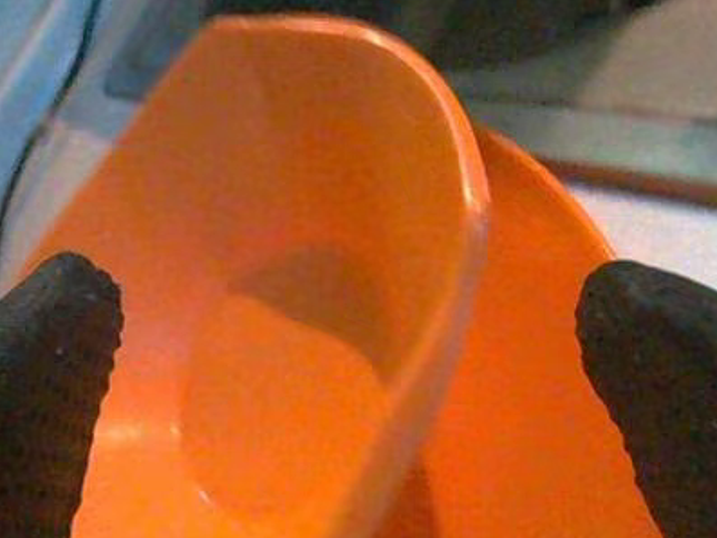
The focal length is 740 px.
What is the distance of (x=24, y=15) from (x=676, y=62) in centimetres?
41.7

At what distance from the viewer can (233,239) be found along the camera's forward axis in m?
0.238

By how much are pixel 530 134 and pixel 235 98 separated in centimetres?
9.1

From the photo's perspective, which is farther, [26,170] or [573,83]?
[26,170]

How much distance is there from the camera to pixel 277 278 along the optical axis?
0.778 ft

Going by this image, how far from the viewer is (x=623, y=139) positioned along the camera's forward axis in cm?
20.8

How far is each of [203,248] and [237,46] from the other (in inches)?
2.67

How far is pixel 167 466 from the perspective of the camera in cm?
23.5

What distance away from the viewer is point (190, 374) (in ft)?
0.805

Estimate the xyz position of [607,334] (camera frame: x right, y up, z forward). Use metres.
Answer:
(0.032, -0.008, 0.097)

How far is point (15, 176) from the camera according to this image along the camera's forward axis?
0.458 metres

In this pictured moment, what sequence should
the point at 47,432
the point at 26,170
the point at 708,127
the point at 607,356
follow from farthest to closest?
the point at 26,170 → the point at 708,127 → the point at 607,356 → the point at 47,432

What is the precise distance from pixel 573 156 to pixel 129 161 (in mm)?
140

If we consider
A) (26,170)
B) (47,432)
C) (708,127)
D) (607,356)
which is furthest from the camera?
(26,170)

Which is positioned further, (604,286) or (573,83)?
(573,83)

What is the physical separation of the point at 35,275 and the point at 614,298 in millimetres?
74

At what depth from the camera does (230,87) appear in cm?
22.1

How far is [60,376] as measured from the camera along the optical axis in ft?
0.266

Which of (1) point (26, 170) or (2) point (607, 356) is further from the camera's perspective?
(1) point (26, 170)

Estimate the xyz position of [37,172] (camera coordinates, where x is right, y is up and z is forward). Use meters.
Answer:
(-0.209, 0.062, 0.455)

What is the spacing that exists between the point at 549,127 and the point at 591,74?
0.021 meters

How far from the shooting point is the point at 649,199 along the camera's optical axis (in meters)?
0.195

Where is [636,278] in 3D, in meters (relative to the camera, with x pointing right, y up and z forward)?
(0.034, -0.001, 0.094)
